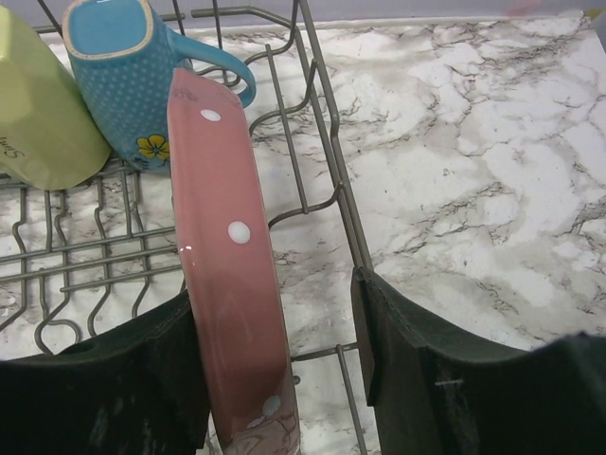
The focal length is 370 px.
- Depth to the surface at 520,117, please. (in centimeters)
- Approximately 36.6 cm
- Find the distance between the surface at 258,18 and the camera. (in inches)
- Approximately 14.1 in
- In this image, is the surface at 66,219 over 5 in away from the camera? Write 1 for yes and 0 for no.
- 1
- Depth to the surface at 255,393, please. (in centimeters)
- Approximately 10.6 cm
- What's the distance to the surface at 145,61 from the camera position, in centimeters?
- Approximately 21.6 cm
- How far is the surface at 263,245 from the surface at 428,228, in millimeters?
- Approximately 244 mm
